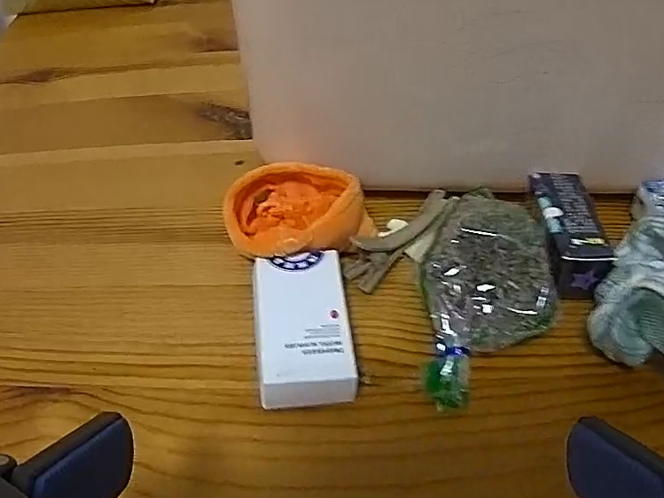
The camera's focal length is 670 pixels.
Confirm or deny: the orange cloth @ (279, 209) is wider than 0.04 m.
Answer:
Yes.
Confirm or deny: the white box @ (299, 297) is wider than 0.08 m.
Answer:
No.
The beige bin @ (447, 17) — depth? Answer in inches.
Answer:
8
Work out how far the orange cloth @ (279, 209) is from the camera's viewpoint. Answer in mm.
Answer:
260
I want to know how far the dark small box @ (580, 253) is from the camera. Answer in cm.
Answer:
24
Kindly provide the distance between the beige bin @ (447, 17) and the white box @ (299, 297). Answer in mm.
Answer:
109
